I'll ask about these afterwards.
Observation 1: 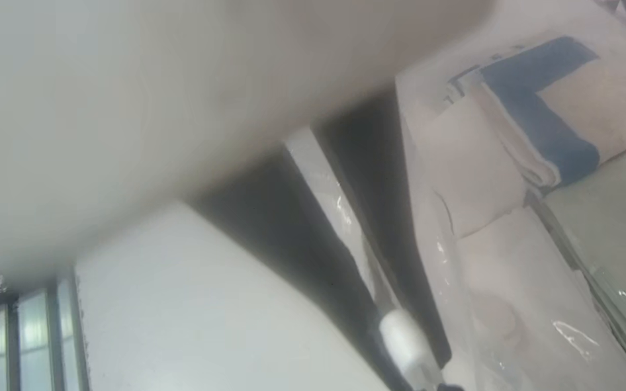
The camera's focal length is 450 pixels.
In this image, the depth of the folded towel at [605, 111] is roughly 46.4 cm.
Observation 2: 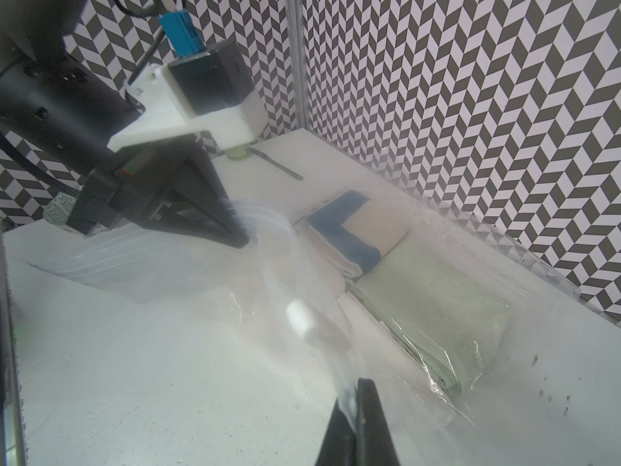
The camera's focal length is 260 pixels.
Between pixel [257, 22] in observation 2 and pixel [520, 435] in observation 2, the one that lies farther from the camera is pixel [257, 22] in observation 2.
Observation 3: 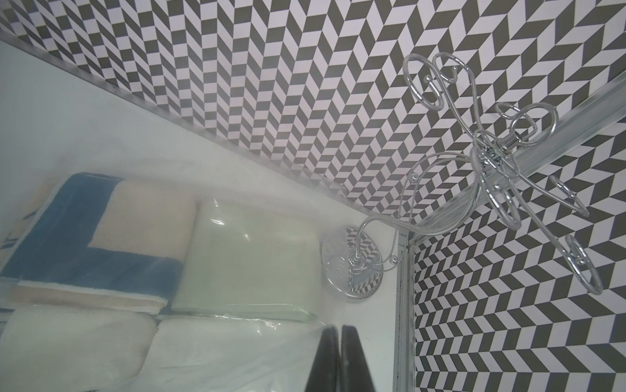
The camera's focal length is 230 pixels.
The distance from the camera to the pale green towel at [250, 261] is 39.8 cm.
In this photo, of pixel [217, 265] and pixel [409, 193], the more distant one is pixel [409, 193].
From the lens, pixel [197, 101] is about 47.4 cm away.
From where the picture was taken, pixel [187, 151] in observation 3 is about 47.1 cm away.
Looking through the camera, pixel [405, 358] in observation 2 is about 35.0 cm away.
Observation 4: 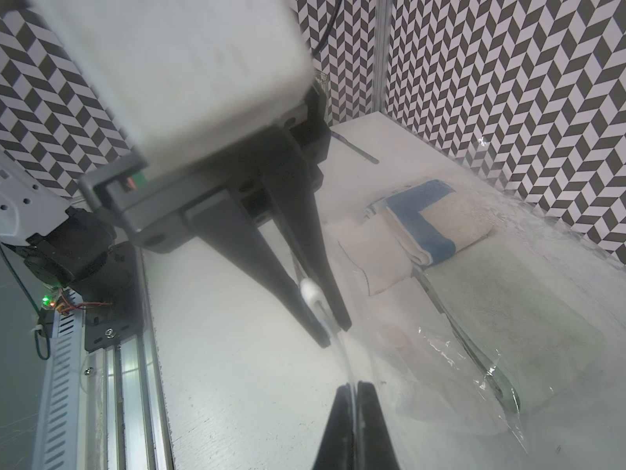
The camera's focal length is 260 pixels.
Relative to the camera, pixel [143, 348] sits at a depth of 37.6 cm.
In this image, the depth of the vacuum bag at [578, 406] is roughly 29.9 cm.
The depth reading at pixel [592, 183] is 41.2 cm.
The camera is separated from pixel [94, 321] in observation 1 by 41.0 cm.
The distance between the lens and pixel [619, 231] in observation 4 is 40.0 cm.
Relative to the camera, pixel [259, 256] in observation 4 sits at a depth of 11.3 cm.
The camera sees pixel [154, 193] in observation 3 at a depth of 38.9 cm.
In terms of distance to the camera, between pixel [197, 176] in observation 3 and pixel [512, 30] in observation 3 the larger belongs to pixel [197, 176] in observation 3.
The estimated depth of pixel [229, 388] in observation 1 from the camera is 36.7 cm.
